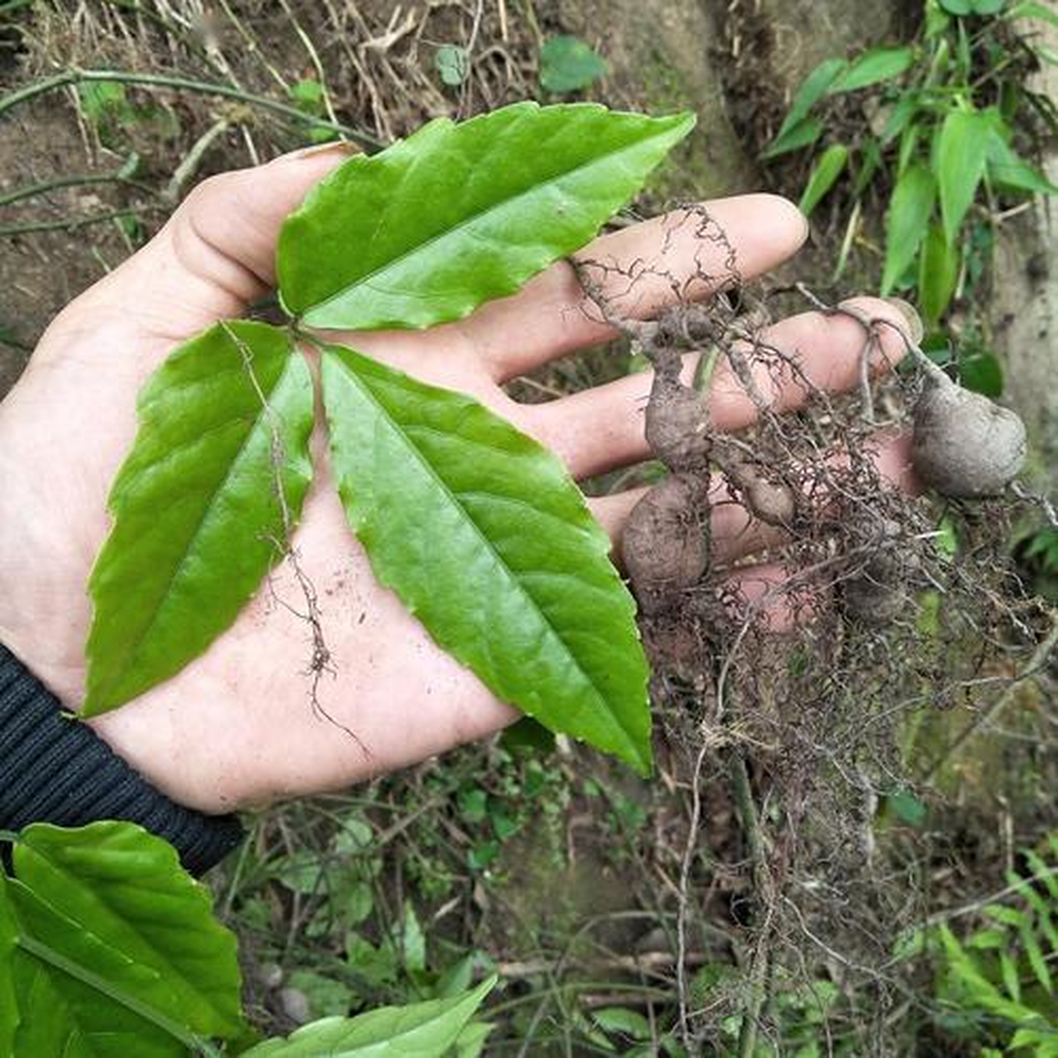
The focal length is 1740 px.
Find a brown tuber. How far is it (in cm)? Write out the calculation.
Position in the image: (667, 542)
Opposite edges: (650, 612), (682, 475)
Size in the image = √((682 - 650)² + (612 - 475)²) = 141 px
True size ≈ 2.9 cm
Depth = focal length · true size / size in the image = 1740 · 2.9 / 141 = 35.8 cm
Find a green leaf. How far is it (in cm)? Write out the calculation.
Position in the image: (487, 553)
Opposite edges: (326, 350), (648, 769)
Size in the image = √((648 - 326)² + (769 - 350)²) = 528 px
True size ≈ 10.1 cm
Depth = focal length · true size / size in the image = 1740 · 10.1 / 528 = 33.3 cm
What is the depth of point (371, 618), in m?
0.349
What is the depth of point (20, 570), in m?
0.338
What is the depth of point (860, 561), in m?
0.350
